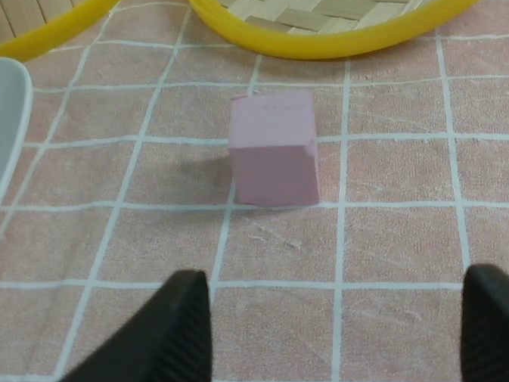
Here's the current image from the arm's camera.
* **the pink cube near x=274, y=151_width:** 0.035 m
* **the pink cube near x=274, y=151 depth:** 0.269 m
